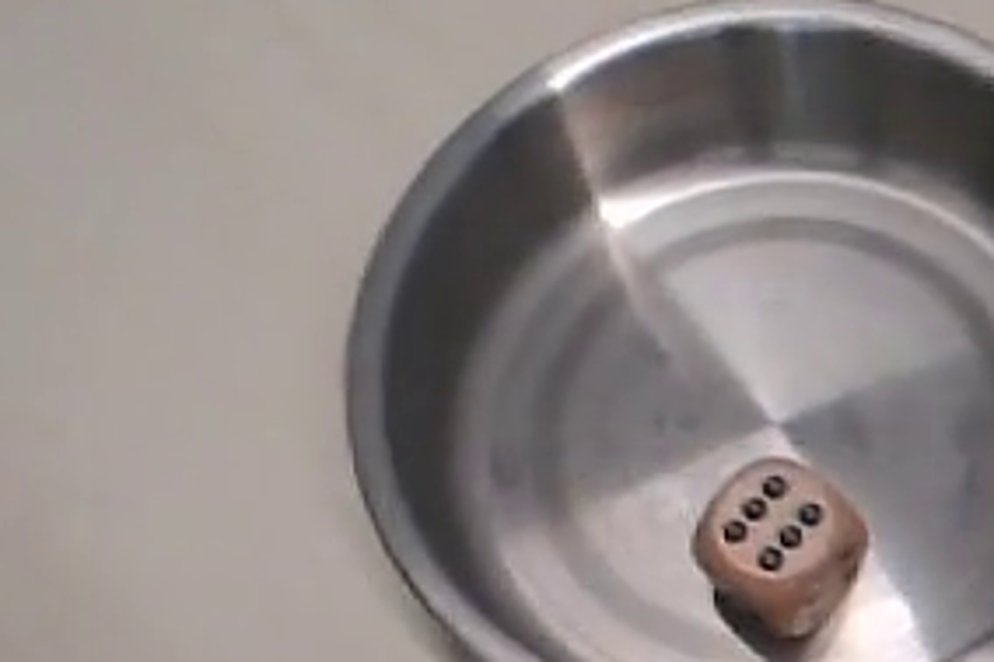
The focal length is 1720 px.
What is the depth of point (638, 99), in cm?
41.6
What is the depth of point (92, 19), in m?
0.484
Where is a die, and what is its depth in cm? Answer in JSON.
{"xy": [782, 541], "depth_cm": 36.0}
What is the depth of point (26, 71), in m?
0.478
